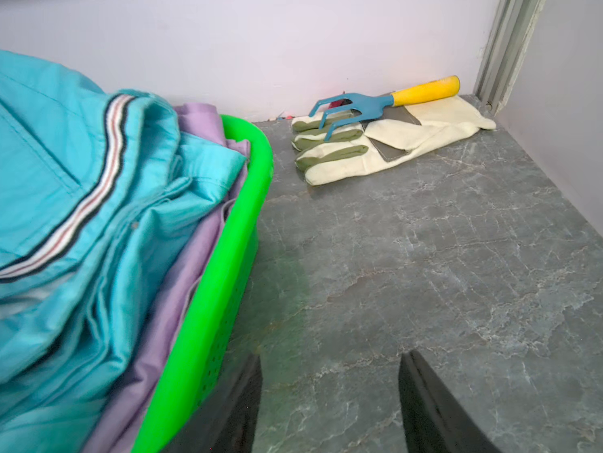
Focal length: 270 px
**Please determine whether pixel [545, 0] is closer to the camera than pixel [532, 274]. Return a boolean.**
false

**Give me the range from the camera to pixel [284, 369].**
200 mm

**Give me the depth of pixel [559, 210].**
241 mm

